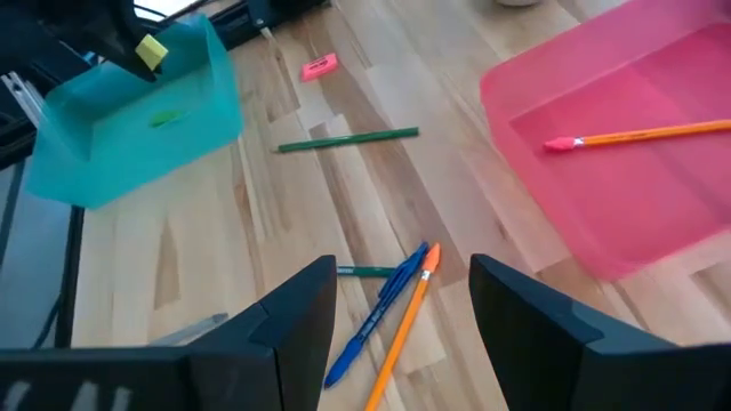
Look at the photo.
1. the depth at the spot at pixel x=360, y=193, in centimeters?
36.8
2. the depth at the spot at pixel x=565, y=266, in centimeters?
28.4
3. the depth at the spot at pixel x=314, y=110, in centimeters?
43.9
